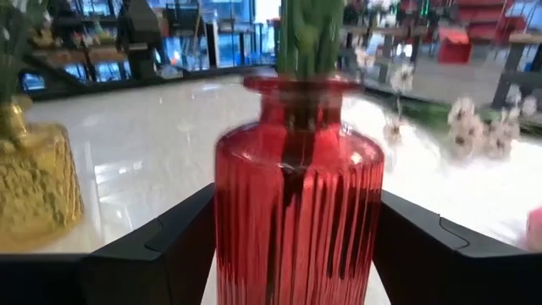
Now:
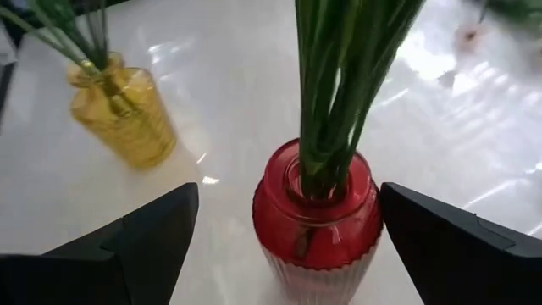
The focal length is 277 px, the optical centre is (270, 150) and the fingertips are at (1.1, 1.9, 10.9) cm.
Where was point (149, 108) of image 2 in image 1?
[49, 162]
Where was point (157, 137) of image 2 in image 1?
[52, 202]
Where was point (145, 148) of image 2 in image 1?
[30, 216]
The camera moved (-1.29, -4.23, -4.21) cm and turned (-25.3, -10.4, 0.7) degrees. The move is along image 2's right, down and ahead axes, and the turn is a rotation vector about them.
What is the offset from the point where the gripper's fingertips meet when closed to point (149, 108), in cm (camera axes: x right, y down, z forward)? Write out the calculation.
Same point in image 1: (49, 162)
Lens distortion: small
Corrected for the turn = (49, 162) rotated by (25.3, 10.4, -0.7) degrees = (109, 42)
Shift in y = 42 - 108 = -66 px
Pixels from centre = 42 - 150 = -108 px
Depth = (focal length * move down - pixels from centre * move ahead) / shift = (277 * (-4.23) - (-108) * (-4.21)) / (-66) = (-1171.71 - 454.68) / (-66) = -1626.39 / (-66) = 24.6 cm
Right of the camera = (x - centre x) * depth / focal length = (149 - 270) * 24.6 / 277 = -10.7 cm
Down from the camera = (y - centre y) * depth / focal length = (108 - 150) * 24.6 / 277 = -3.7 cm
Offset = (right, down, depth) - fingertips = (-10.7, -3.7, 24.6) - (1.1, 1.9, 10.9) = (-11.8, -5.6, 13.7) cm
Would closing now pinch that exact spot? no
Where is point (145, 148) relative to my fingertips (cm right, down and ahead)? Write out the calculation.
Same point in image 1: (30, 216)
Lens distortion: small
Corrected for the turn = (30, 216) rotated by (25.3, 10.4, -0.7) degrees = (108, 93)
Shift in y = 93 - 148 = -55 px
Pixels from centre = 93 - 150 = -57 px
Depth = (focal length * move down - pixels from centre * move ahead) / shift = (277 * (-4.23) - (-57) * (-4.21)) / (-55) = (-1171.71 - 239.97) / (-55) = -1411.68 / (-55) = 25.7 cm
Right of the camera = (x - centre x) * depth / focal length = (145 - 270) * 25.7 / 277 = -11.6 cm
Down from the camera = (y - centre y) * depth / focal length = (148 - 150) * 25.7 / 277 = -0.2 cm
Offset = (right, down, depth) - fingertips = (-11.6, -0.2, 25.7) - (1.1, 1.9, 10.9) = (-12.7, -2.1, 14.8) cm
Would closing now pinch that exact spot? no
